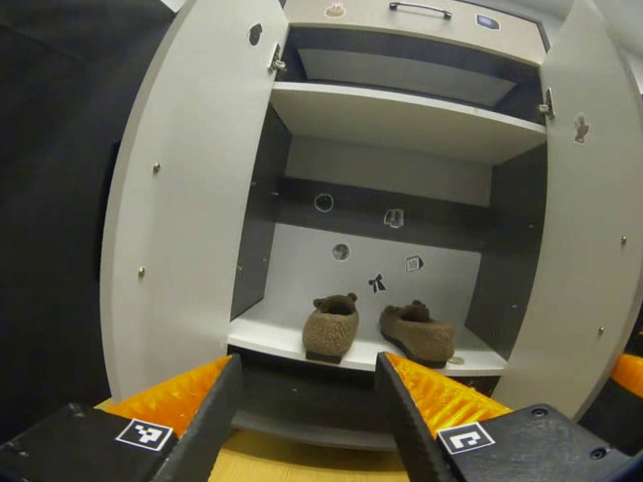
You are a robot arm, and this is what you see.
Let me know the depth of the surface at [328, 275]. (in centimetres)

70.8 centimetres

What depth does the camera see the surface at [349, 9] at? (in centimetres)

40.2 centimetres

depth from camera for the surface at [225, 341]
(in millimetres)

460 millimetres

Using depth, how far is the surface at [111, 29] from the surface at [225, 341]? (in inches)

38.2 inches

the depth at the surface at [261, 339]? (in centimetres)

47.6 centimetres

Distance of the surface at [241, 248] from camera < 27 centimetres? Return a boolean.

false

